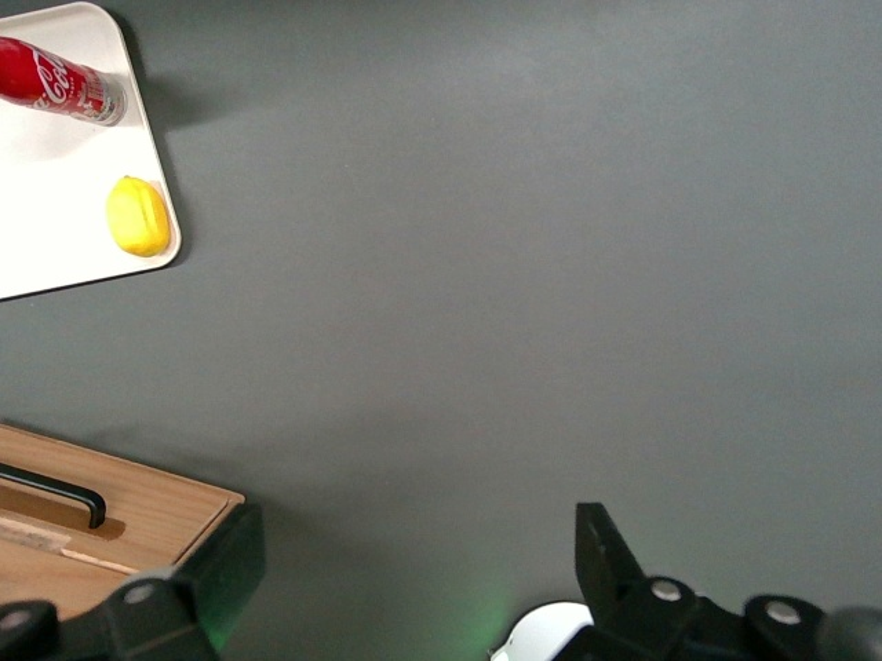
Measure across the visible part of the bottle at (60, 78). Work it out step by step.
True size ≈ 5.0 cm
Edge pixels: (50, 111), (67, 61)
Apparent size = sqrt((67 - 50)^2 + (111 - 61)^2) = 53 px
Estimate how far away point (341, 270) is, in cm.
58.8
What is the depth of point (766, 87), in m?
0.545
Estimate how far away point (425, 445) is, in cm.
62.9
